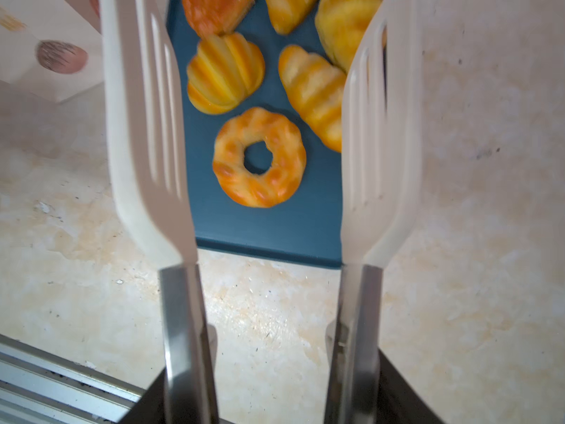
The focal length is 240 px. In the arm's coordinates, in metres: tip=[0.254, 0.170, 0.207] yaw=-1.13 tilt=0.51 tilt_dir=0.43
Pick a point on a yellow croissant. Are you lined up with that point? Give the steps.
Yellow croissant: at (226, 68)
Going straight down, the gripper lands at: (270, 260)
Gap right in the image ≈ -0.045 m
Gap up in the image ≈ 0.190 m
Image right, in the arm's axes = (cos(yaw), sin(yaw)) = (cos(-1.13), sin(-1.13)) = (0.427, -0.904)
Image up, in the arm's axes = (-sin(yaw), cos(yaw)) = (0.904, 0.427)
Move = gap right × image right + gap up × image up = -0.045 × (0.427, -0.904) + 0.190 × (0.904, 0.427) = (0.153, 0.122) m
New position = tip + move = (0.254, 0.170) + (0.153, 0.122) = (0.407, 0.292) m
Length of the move = √(0.153² + 0.122²) = 0.196 m
Lined up (within 0.02 m)? 0.196 ≥ 0.02, so no
